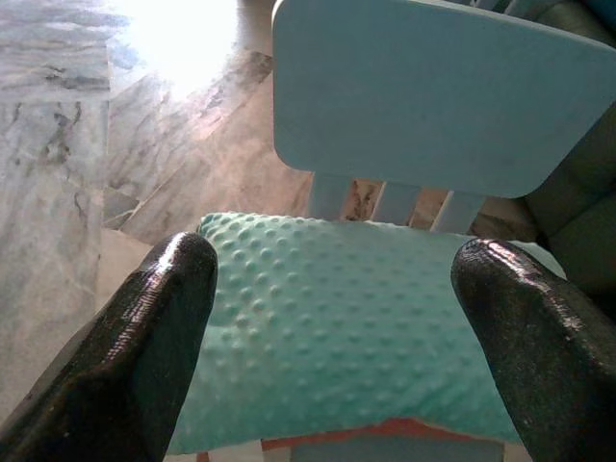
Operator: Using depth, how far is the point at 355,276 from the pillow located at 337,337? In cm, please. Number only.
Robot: 6.5
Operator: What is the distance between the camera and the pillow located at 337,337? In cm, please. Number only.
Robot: 34.4
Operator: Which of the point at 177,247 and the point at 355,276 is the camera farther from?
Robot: point at 355,276
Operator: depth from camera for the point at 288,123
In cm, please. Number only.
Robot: 42.0
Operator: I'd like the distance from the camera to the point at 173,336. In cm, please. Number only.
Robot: 7.3
